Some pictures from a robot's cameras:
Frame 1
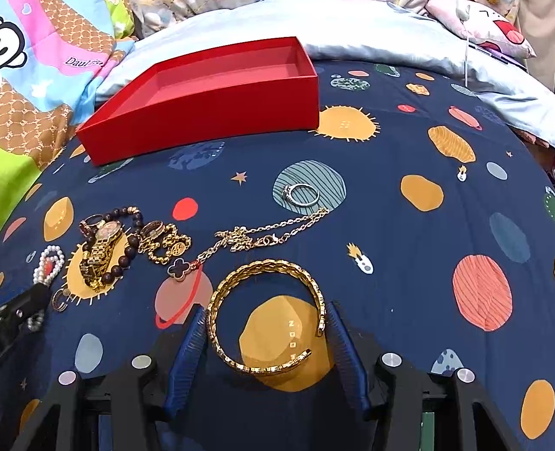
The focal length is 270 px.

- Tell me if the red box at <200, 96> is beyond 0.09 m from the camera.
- Yes.
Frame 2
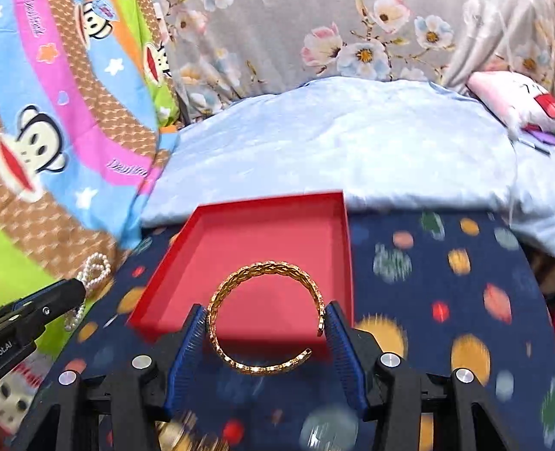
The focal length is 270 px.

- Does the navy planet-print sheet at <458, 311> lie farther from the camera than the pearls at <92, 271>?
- No.
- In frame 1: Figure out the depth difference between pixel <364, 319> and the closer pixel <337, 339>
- 0.028 m more distance.
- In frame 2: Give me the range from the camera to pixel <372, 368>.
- 0.068 m, roughly.
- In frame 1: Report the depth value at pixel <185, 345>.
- Estimated at 0.079 m.
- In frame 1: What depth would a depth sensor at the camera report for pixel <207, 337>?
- It's 0.118 m away.
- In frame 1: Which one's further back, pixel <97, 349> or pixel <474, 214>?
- Pixel <474, 214> is further.
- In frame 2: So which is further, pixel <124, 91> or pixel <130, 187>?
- Pixel <124, 91> lies farther out.
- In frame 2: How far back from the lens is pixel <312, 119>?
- The camera is 0.758 m from pixel <312, 119>.
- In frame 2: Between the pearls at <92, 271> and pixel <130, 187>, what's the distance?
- Roughly 0.212 m.
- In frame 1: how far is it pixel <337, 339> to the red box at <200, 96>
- Straight line: 0.199 m.
